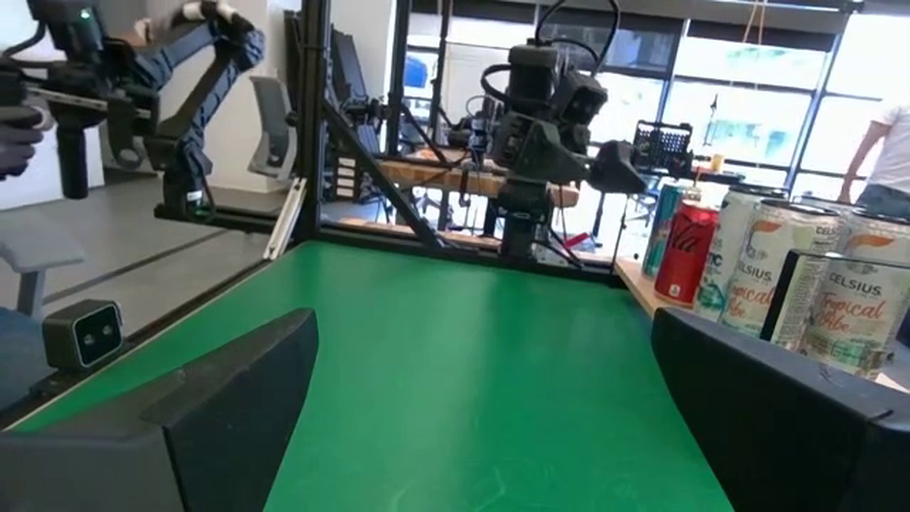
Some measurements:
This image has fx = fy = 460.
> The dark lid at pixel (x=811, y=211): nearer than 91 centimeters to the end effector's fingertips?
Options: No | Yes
Yes
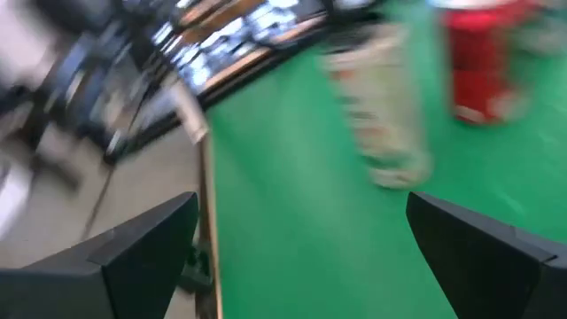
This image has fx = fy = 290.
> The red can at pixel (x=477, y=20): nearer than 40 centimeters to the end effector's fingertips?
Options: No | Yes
Yes
